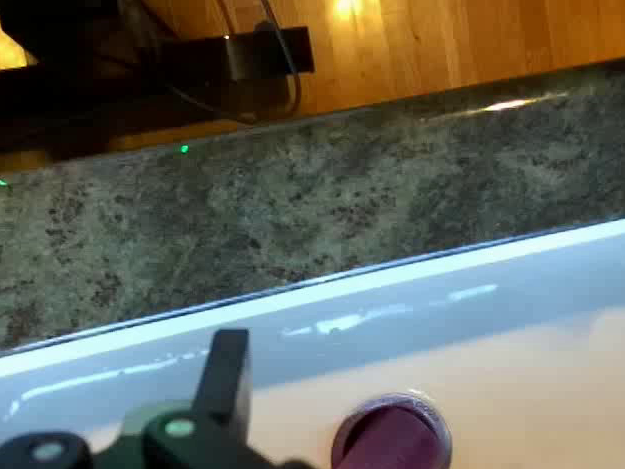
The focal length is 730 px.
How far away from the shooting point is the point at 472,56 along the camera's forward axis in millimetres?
1385

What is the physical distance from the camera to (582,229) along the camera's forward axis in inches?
17.14

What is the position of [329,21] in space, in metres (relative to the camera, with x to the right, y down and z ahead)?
(0.030, -0.379, 1.337)

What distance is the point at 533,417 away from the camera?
67.5cm

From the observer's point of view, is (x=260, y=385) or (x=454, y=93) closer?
(x=454, y=93)

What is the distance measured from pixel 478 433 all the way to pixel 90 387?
34.8 cm

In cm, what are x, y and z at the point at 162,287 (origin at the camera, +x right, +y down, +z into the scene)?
(-8.0, 2.9, 39.1)

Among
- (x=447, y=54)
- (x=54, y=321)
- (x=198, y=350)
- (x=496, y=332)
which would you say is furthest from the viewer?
(x=447, y=54)

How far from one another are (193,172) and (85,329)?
0.101m

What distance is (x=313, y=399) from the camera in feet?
2.111

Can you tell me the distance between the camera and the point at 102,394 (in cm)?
57.4

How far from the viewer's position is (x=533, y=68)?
1.409 meters

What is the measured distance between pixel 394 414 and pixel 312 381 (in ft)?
0.269

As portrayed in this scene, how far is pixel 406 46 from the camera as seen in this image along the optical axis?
1.363 meters

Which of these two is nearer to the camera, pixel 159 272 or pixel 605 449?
pixel 159 272

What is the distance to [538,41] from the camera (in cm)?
140.7

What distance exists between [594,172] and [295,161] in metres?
0.176

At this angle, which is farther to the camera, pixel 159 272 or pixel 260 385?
pixel 260 385

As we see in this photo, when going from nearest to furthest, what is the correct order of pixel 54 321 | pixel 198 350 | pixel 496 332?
pixel 54 321 → pixel 198 350 → pixel 496 332

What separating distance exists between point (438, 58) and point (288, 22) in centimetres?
28.3

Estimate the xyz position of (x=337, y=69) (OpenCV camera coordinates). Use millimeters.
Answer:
(44, -296, 1344)

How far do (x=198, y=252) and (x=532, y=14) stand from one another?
118.8 centimetres

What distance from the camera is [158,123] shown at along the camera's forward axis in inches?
48.78
